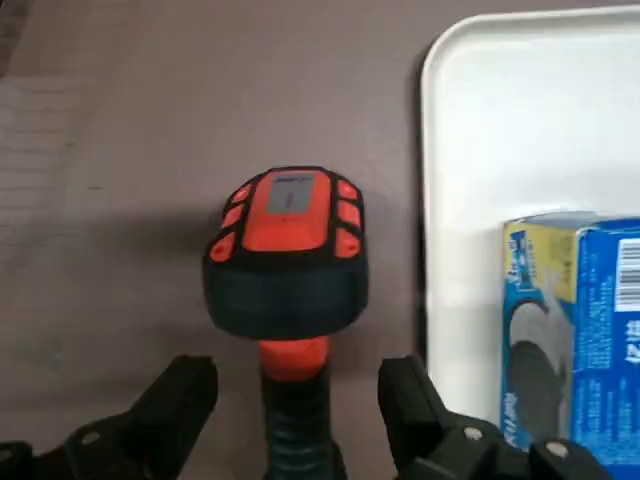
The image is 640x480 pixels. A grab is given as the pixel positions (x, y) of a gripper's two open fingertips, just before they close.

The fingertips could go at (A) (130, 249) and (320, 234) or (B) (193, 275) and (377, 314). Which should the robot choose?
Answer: B

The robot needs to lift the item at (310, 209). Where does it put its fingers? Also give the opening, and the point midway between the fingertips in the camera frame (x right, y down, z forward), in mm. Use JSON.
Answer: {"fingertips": [[195, 274], [386, 254]], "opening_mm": 83, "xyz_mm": [-14, 9, 166]}

